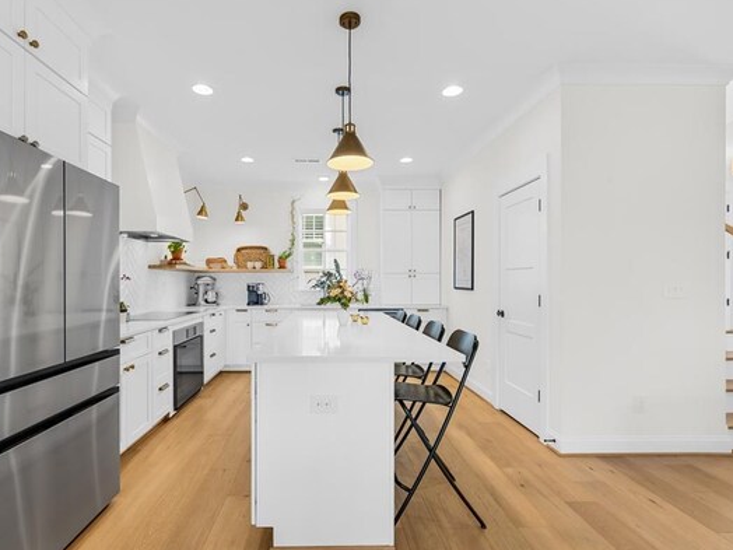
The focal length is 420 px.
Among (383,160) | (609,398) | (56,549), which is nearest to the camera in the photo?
(56,549)

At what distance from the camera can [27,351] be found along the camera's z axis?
152 cm

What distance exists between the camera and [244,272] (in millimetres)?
5940

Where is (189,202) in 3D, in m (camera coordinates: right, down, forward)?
(-2.60, -1.06, 5.95)

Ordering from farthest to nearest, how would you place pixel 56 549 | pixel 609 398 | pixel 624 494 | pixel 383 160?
pixel 383 160, pixel 609 398, pixel 624 494, pixel 56 549

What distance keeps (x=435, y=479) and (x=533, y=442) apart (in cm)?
107

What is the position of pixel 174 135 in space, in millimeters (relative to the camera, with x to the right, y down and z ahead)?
(-1922, -1389, 4048)

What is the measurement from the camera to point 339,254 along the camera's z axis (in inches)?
251

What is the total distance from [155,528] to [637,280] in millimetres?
3382

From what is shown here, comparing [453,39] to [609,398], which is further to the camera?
[609,398]

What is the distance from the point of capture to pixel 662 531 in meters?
2.16

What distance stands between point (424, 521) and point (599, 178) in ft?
8.33

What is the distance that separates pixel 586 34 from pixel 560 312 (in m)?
1.77

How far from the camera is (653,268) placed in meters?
3.14

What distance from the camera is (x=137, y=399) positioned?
2.96 metres

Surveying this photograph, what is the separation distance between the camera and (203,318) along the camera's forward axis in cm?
457

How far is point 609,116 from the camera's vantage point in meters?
3.12

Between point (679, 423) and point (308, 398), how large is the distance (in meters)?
2.81

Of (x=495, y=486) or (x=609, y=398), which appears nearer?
(x=495, y=486)

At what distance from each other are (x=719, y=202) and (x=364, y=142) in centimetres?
294

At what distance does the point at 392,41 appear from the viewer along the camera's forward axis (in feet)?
8.36

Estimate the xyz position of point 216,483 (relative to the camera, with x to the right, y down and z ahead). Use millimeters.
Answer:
(-914, 1260, 2468)
